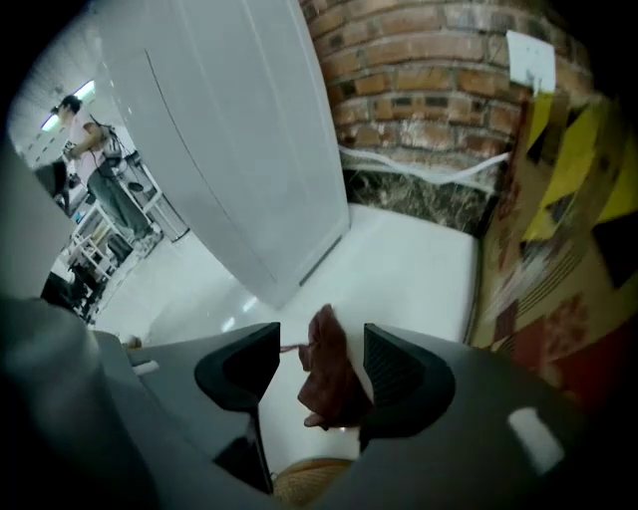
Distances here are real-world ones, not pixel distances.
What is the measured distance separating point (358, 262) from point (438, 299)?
6.90 inches

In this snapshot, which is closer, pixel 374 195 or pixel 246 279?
pixel 246 279

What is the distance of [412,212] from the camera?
0.364 meters

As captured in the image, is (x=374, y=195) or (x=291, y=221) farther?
(x=374, y=195)

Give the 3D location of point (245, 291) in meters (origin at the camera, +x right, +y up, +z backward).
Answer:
(-0.189, -0.101, -0.345)

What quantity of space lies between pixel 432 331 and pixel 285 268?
0.903 ft

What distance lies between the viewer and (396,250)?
321 millimetres

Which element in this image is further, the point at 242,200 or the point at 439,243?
the point at 439,243

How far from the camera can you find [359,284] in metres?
0.292

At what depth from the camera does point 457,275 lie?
0.774ft

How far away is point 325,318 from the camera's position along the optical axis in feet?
0.818

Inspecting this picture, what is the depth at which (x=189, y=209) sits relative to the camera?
0.129m

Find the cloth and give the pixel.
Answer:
[330,383]

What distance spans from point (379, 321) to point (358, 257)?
14.8 cm

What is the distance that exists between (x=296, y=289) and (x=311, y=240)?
0.108 m

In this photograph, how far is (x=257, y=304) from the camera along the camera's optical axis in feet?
1.027

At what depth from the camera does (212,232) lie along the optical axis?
159 millimetres

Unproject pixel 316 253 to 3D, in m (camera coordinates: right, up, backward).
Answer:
(-0.011, -0.006, -0.326)
